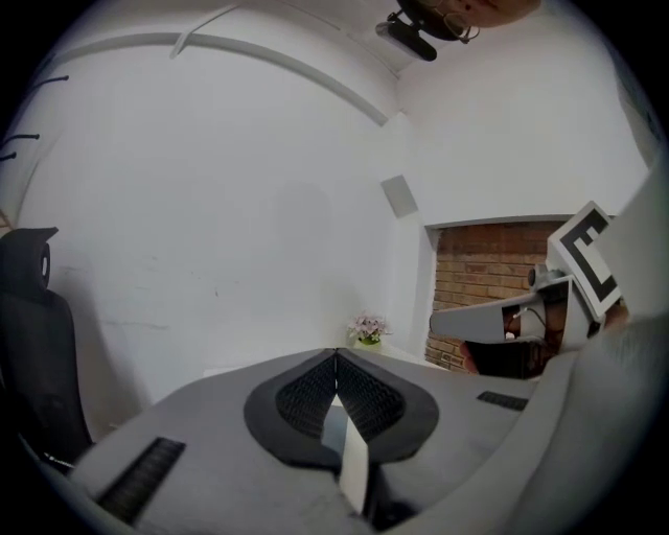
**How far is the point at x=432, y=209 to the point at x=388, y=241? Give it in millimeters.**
323 millimeters

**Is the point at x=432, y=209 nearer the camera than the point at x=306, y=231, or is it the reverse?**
The point at x=306, y=231

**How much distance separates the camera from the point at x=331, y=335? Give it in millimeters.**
678 millimeters

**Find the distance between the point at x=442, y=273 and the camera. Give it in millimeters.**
870 millimeters

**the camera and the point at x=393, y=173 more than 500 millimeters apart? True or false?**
True

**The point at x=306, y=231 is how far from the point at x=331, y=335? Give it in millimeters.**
470 millimeters

